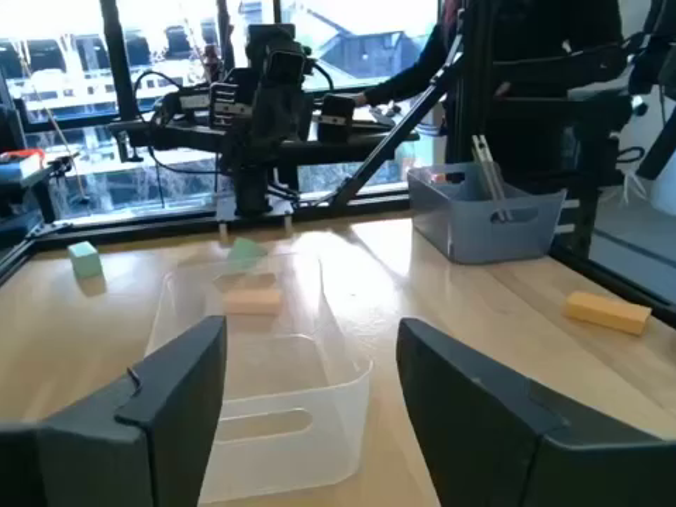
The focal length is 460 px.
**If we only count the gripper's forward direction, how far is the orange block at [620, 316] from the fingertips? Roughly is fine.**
10 in

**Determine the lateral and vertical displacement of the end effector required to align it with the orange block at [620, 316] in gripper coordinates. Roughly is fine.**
12 in right; 5 in down

